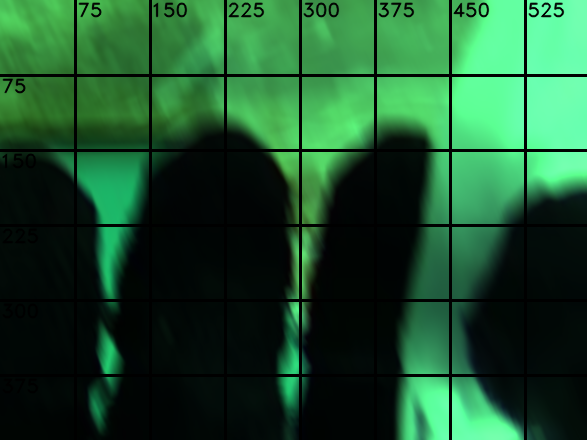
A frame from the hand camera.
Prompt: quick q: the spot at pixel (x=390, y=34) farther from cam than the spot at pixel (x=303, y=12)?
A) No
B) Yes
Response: B

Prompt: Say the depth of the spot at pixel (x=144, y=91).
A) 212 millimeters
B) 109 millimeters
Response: A

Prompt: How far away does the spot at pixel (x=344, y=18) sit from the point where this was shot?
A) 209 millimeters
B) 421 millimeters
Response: A

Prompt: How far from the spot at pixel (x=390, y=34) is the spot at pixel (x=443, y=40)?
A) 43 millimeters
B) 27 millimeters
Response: B

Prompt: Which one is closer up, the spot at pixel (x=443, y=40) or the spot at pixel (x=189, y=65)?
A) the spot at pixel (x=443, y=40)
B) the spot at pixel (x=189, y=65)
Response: B

